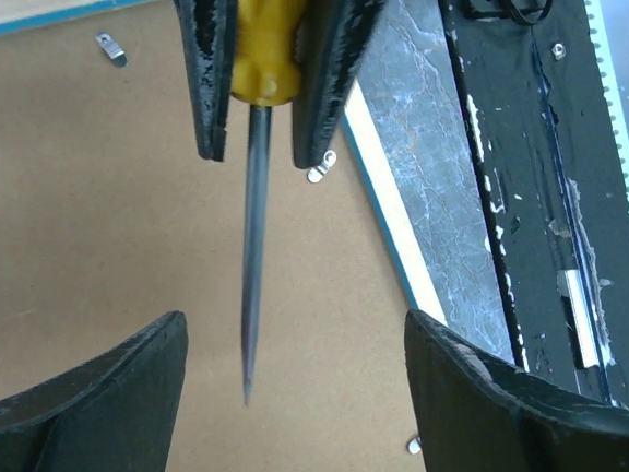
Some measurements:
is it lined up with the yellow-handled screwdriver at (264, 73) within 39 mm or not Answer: nope
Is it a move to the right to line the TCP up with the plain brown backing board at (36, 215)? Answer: nope
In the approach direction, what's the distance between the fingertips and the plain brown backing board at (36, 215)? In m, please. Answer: 0.095 m
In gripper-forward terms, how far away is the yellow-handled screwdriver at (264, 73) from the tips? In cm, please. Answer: 0.6 cm
